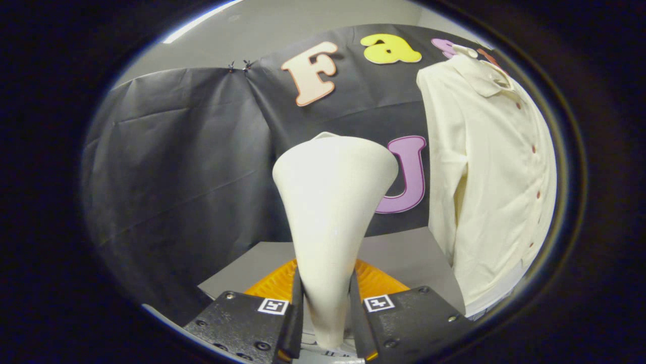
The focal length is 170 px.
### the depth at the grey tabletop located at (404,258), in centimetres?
Maybe 25.6 centimetres.

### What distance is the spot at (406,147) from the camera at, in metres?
0.484 metres.

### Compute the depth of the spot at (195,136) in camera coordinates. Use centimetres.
The camera is 43.7 centimetres from the spot at (195,136).

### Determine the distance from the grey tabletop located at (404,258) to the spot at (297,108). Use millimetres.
Straight line: 642 millimetres.

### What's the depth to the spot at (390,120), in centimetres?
48.5 centimetres from the camera.

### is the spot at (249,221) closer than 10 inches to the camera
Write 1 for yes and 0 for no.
0

